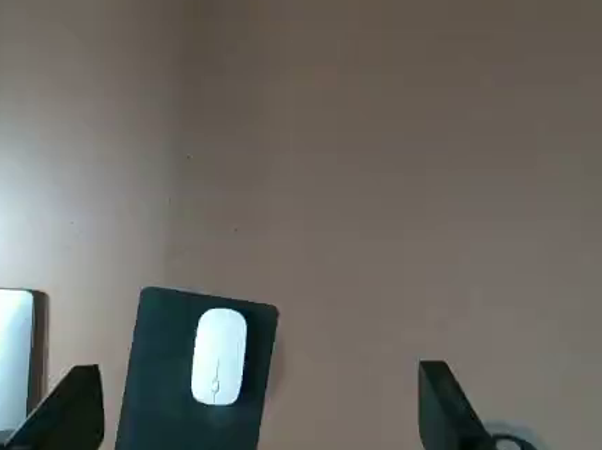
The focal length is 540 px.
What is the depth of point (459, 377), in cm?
64.9
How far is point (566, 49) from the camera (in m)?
0.661
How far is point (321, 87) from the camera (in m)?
0.644
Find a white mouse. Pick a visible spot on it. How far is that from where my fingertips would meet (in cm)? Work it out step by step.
Where the fingertips would meet: pixel (265, 366), depth ≈ 15.6 cm
White mouse: pixel (219, 342), depth ≈ 61.6 cm
Ahead = object depth - fingertip depth = 61.6 - 15.6 = 46.0 cm
Right of the fingertips ≈ -7.7 cm
Down from the fingertips ≈ 13.5 cm
Total distance = √(ahead² + right² + down²) = √(46.0² + (-7.7)² + 13.5²) = 48.6 cm
